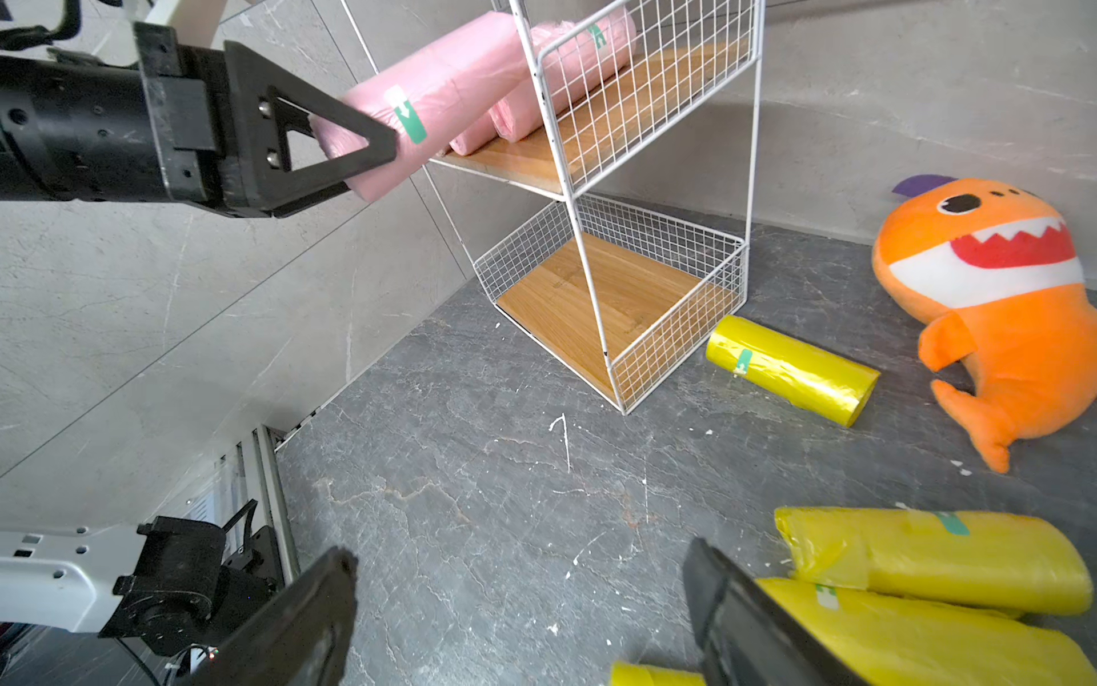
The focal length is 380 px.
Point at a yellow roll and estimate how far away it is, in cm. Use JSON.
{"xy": [817, 379], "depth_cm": 32.6}
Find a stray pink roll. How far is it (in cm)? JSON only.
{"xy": [447, 82], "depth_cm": 22.4}
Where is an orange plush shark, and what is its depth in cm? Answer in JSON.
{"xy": [977, 263], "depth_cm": 29.7}
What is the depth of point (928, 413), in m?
0.319
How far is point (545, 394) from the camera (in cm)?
47.7
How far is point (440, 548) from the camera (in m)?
0.398
